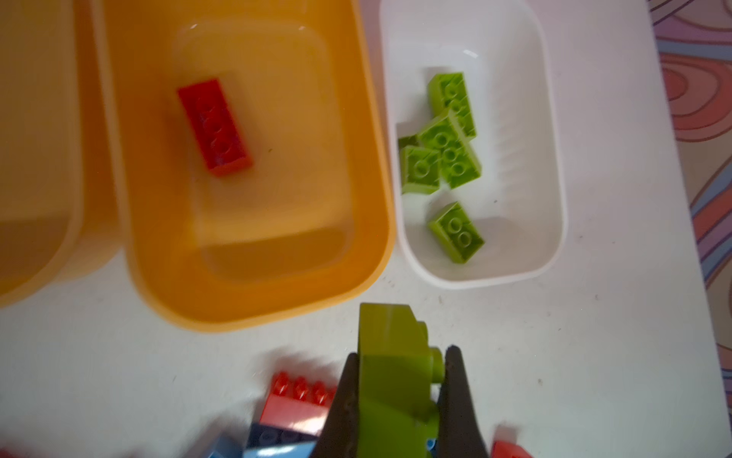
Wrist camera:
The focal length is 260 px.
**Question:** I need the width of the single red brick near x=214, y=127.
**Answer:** 3.0 centimeters

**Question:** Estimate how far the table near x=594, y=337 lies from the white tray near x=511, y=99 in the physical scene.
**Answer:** 28.3 centimeters

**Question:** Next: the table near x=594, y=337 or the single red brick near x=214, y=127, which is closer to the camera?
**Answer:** The single red brick

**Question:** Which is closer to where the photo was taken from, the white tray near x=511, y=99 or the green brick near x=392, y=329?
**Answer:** The green brick

